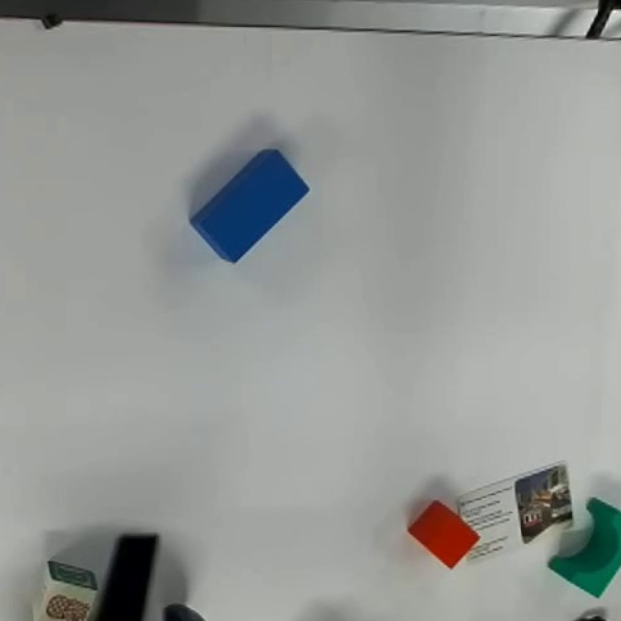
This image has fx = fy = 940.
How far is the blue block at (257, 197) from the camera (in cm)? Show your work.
Physical size ≈ 6.2 cm
Edge pixels: (210, 244), (289, 166)
Size in the image = √((289 − 210)² + (244 − 166)²) = 111 px
Distance = focal length × physical size / size in the image = 940 × 6.2 / 111 = 52.5 cm
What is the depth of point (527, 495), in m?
0.657
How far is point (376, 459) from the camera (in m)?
0.622
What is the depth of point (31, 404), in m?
0.556
